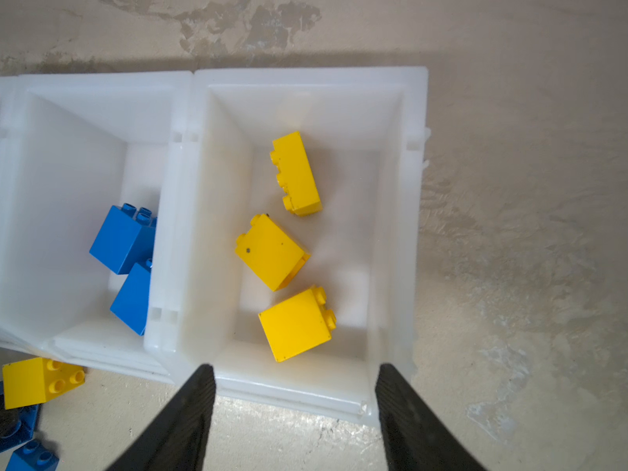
Q: How far left or right should I steer the arm to line up with the bigger yellow square brick at (37, 380) in cm?
A: left: 19.7 cm
Q: is the gripper right of the small blue lego at (123, 244)
(yes/no)
A: yes
Q: how much further forward from the fingertips to the small blue lego at (123, 244)
Report lengths in cm.
A: 10.8 cm
